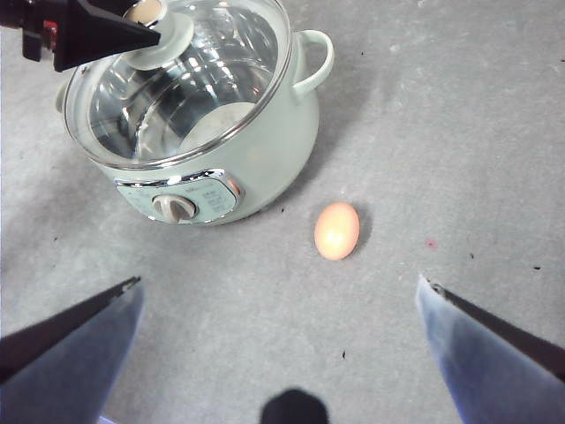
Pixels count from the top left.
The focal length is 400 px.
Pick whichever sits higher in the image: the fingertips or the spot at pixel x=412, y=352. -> The fingertips.
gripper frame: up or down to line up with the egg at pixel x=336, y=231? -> down
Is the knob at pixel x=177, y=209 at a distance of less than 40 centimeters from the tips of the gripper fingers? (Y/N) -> Y.
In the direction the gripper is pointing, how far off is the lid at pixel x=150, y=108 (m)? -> 0.361
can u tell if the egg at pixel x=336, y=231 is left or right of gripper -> right
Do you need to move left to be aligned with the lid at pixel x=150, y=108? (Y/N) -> Y.
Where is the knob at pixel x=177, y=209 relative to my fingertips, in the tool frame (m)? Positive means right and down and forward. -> -0.103, 0.061, 0.230
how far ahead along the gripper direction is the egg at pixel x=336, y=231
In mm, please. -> 226
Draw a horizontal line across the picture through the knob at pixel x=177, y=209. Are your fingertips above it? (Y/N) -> N.
